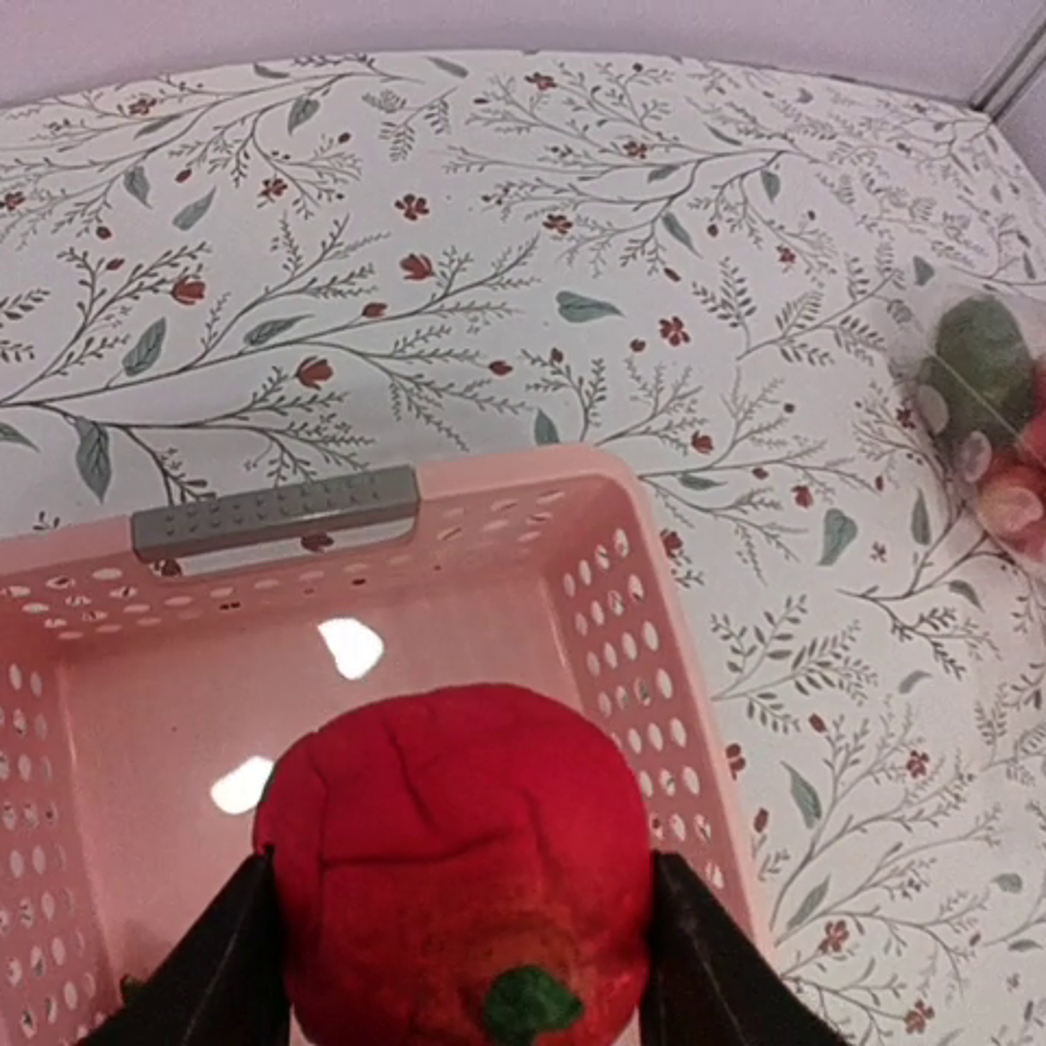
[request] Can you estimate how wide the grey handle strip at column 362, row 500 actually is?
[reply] 1.4 cm
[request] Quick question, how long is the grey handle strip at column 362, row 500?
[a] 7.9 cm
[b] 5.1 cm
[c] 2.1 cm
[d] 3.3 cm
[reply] a
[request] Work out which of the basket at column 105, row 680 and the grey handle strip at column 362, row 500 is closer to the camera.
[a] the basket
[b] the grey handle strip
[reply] b
